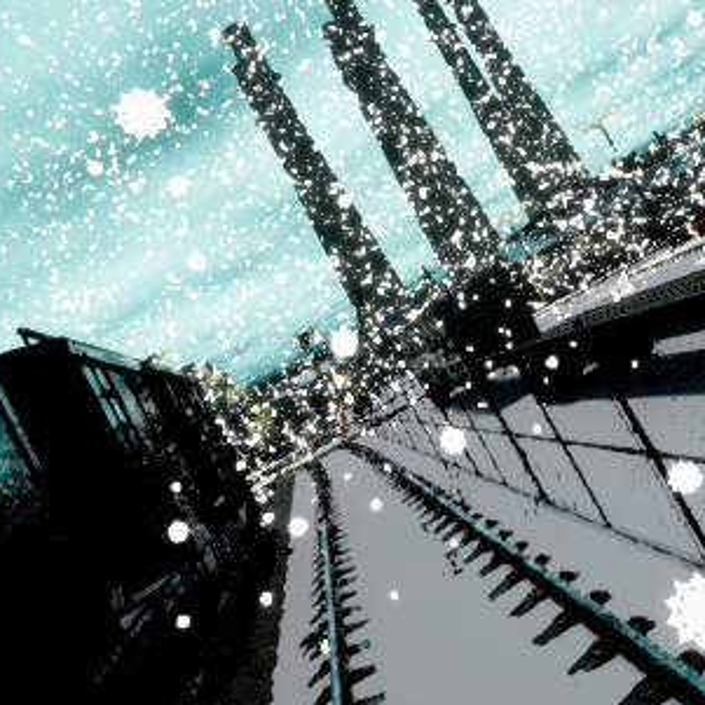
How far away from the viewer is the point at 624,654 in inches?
197

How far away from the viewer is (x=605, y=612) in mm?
5295

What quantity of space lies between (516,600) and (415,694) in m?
1.33

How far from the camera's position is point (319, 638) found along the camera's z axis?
29.7 feet

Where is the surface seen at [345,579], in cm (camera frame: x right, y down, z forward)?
(-6, 328, 1121)

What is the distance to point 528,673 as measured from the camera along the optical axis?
5.60 metres

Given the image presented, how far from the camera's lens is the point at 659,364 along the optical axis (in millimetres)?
16680

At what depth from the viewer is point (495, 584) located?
7.79m

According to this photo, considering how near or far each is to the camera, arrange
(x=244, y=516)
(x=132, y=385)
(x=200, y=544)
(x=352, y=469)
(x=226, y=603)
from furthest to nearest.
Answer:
1. (x=352, y=469)
2. (x=244, y=516)
3. (x=226, y=603)
4. (x=132, y=385)
5. (x=200, y=544)

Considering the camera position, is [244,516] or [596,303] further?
[596,303]

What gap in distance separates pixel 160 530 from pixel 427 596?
12.3ft

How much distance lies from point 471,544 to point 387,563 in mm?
1891

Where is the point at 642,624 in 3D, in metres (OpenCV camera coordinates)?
(2.00, 1.84, 5.19)

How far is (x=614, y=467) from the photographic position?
9.87m

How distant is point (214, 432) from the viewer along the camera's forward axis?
20163mm

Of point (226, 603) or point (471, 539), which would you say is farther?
point (226, 603)

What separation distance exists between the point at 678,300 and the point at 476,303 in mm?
20205

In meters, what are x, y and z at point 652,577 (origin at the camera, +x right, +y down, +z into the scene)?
(2.38, 1.75, 5.93)

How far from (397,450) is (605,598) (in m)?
18.7

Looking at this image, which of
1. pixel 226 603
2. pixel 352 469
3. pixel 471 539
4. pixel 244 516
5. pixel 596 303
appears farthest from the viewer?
pixel 596 303

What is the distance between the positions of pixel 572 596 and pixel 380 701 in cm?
194

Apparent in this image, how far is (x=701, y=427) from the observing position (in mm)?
10191
